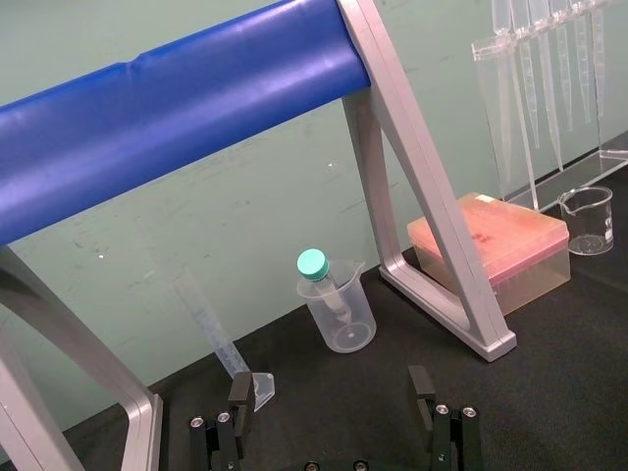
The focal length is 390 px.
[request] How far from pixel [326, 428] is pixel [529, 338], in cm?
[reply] 15.4 centimeters.
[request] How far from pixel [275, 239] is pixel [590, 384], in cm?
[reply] 48.6 centimeters.
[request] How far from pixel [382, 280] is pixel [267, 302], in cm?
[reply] 34.1 centimeters.
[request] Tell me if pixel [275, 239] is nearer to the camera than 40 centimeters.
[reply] No.
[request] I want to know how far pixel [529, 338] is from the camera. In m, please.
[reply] 0.268 meters.
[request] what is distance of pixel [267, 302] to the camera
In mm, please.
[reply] 685 millimeters.
